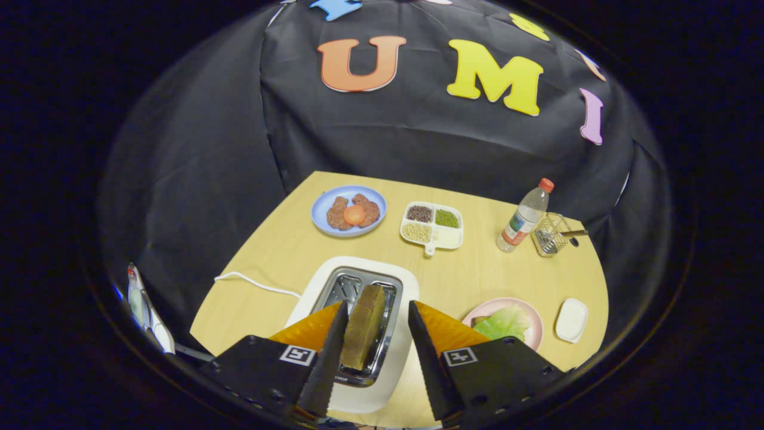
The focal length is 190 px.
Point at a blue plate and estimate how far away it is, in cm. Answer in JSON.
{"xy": [346, 192], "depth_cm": 56.4}
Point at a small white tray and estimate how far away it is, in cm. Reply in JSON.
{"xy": [446, 236], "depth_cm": 45.7}
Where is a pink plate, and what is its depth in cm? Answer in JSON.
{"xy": [484, 311], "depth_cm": 29.6}
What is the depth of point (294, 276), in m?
0.36
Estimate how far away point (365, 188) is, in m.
0.56
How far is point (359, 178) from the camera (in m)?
0.67
